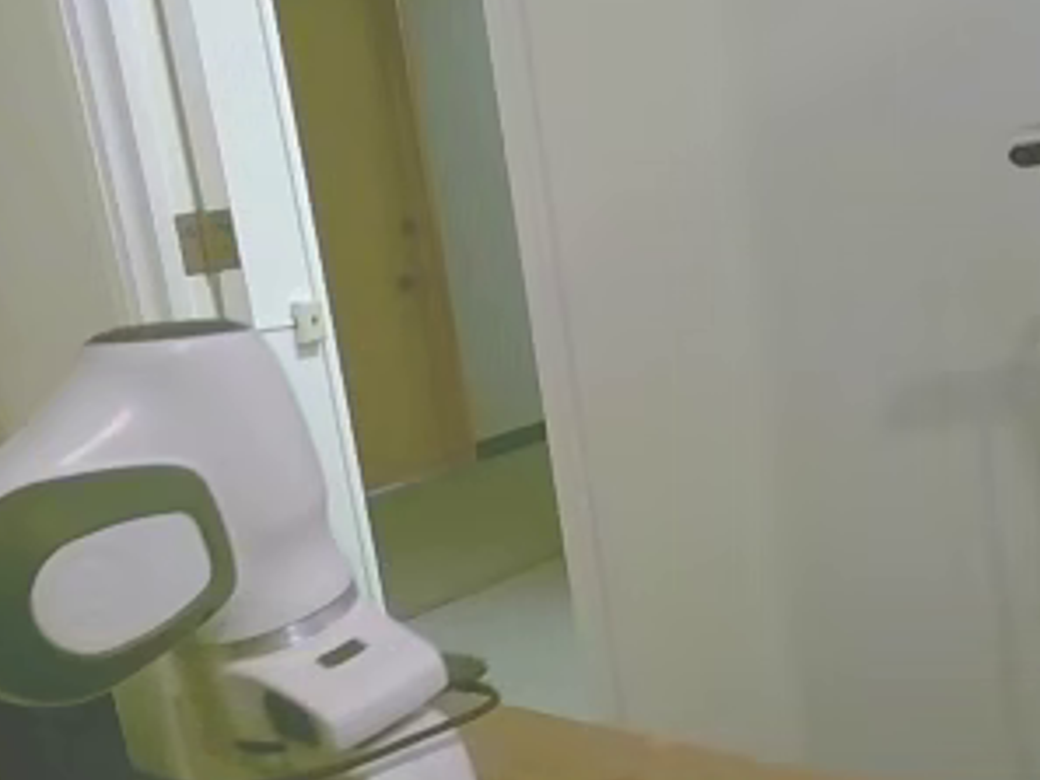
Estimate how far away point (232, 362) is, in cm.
56.9
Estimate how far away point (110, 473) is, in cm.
53.0
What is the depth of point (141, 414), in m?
0.548
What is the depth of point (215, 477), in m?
0.564
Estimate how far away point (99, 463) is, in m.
0.533
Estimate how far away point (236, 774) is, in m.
0.684
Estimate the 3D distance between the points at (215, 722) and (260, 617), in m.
0.059
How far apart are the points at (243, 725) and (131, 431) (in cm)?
14.0
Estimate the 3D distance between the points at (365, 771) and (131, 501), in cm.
14.6
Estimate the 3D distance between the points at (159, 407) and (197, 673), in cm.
12.4
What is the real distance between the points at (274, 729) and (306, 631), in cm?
4.4
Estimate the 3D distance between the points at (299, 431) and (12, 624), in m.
0.146
